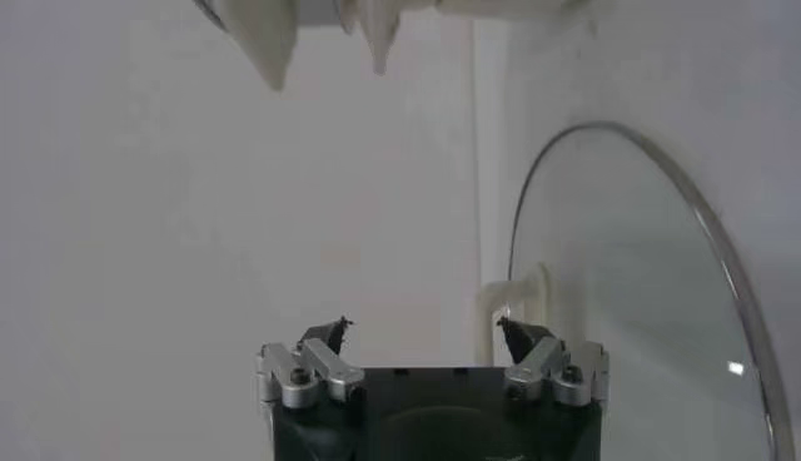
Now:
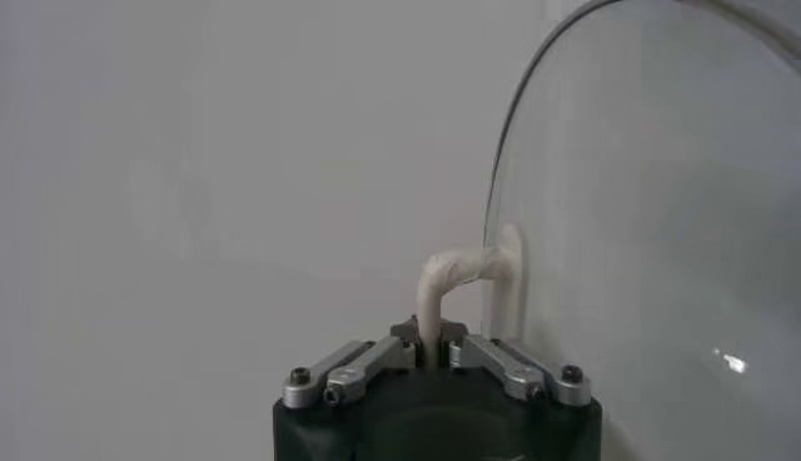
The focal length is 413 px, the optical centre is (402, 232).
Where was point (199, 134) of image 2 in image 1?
[166, 228]
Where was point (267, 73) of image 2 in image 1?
[227, 179]
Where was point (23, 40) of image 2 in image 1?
[21, 151]
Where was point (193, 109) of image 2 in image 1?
[162, 207]
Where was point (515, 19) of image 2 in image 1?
[432, 139]
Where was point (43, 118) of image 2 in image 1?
[29, 213]
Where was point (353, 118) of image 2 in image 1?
[299, 216]
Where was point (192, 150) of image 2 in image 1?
[158, 242]
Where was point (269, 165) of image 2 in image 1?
[226, 255]
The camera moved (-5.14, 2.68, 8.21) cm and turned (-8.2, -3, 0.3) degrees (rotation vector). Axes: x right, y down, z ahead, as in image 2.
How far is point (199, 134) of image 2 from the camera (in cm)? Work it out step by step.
Same point in image 1: (166, 228)
Lens distortion: small
Without the rotation = (166, 228) rotated by (8.2, 3, -0.3) degrees = (191, 171)
Parallax in y = 171 - 134 = 37 px
Pixels from centre = 171 - 232 = -61 px
Depth = (focal length × move down - pixels from centre × move ahead) / parallax = (413 × 2.68 - (-61) × 8.21) / 37 = (1106.84 - (-500.81)) / 37 = 1607.65 / 37 = 43.5 cm
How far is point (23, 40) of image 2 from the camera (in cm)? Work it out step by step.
Same point in image 1: (21, 151)
Lens distortion: small
Without the rotation = (21, 151) rotated by (8.2, 3, -0.3) degrees = (45, 95)
Parallax in y = 95 - 40 = 55 px
Pixels from centre = 95 - 232 = -137 px
Depth = (focal length × move down - pixels from centre × move ahead) / parallax = (413 × 2.68 - (-137) × 8.21) / 55 = (1106.84 - (-1124.77)) / 55 = 2231.61 / 55 = 40.6 cm
